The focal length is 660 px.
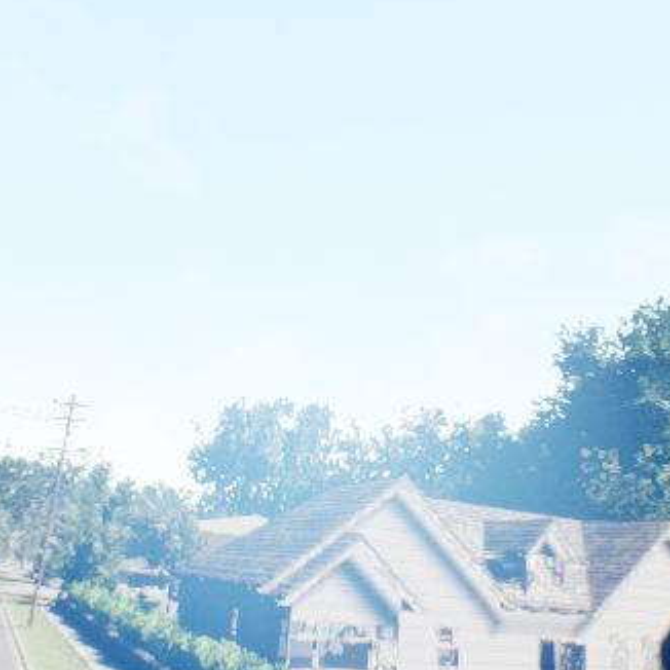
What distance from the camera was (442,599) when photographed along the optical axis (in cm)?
2437

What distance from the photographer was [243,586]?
21.7 metres

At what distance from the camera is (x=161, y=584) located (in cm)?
6242

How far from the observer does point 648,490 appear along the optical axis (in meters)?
65.0

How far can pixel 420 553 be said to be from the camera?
24.5 m

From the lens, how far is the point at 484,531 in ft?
99.3

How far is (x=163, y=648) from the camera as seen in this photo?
22360 mm

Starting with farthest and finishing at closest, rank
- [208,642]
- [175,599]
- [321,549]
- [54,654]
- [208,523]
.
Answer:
[208,523], [175,599], [54,654], [321,549], [208,642]

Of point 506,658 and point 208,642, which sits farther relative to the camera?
point 506,658

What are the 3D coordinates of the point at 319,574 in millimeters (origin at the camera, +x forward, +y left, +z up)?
(20581, 520, -7885)

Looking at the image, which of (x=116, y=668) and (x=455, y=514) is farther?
(x=455, y=514)

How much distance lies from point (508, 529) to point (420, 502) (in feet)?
22.1

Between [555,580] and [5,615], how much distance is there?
30.5 meters

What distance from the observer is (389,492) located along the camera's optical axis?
24110 mm

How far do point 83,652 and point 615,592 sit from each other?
73.6 ft

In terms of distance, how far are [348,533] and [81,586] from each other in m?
25.3

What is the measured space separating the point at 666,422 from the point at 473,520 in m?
44.3

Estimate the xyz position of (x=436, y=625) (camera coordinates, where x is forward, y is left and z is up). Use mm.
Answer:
(23932, -3768, -11075)

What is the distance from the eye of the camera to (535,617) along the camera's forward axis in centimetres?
2615

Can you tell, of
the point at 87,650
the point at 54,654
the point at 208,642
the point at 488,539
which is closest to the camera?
the point at 208,642

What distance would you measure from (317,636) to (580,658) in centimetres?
1189

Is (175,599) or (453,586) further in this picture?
(175,599)

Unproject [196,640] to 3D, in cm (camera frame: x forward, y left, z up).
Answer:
(1886, 417, -930)
